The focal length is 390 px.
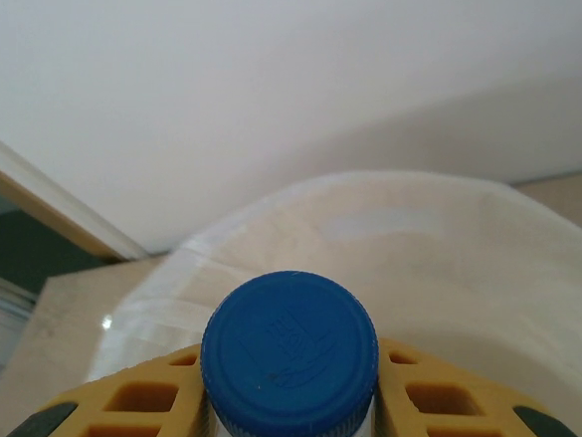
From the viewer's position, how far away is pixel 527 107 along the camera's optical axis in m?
0.434

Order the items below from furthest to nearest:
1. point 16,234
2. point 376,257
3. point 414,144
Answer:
point 16,234
point 414,144
point 376,257

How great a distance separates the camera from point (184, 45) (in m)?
0.417

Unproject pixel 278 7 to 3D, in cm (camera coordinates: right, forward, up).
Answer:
(-1.2, 37.5, 20.3)

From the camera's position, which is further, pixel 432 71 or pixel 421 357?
pixel 432 71

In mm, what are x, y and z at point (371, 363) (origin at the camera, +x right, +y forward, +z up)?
(13, 65, -24)

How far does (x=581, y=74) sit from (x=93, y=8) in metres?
0.502

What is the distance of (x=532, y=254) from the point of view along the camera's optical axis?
201 mm

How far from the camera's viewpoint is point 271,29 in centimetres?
39.3

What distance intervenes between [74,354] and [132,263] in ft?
0.615

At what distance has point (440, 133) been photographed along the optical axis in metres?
0.477

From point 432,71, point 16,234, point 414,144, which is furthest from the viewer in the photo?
point 16,234

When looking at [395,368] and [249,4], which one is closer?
[395,368]

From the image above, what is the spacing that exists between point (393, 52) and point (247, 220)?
0.260 metres

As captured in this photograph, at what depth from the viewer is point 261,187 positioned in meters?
0.596

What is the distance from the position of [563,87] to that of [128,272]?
2.417ft

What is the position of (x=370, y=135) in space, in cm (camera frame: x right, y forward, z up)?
(10.0, 49.2, 10.4)

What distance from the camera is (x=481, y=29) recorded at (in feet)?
1.215

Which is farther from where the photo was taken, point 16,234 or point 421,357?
point 16,234

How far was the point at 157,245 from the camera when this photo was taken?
77.4 cm

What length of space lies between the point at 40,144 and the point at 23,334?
440mm

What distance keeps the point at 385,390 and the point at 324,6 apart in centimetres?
37.9

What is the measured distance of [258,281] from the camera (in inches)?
2.99
